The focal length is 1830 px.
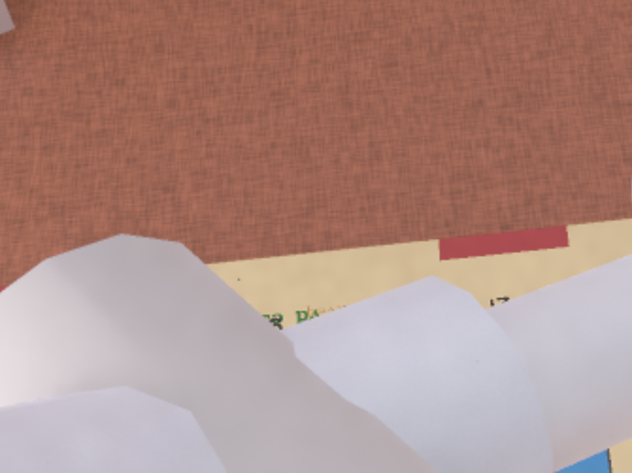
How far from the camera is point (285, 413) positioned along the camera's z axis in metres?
0.35

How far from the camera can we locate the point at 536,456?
38.3 centimetres

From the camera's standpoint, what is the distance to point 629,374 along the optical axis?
0.41m

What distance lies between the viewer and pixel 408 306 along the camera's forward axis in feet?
1.29

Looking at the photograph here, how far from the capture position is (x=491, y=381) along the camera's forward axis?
15.00 inches

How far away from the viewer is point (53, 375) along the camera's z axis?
359 millimetres

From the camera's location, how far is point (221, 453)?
0.34m
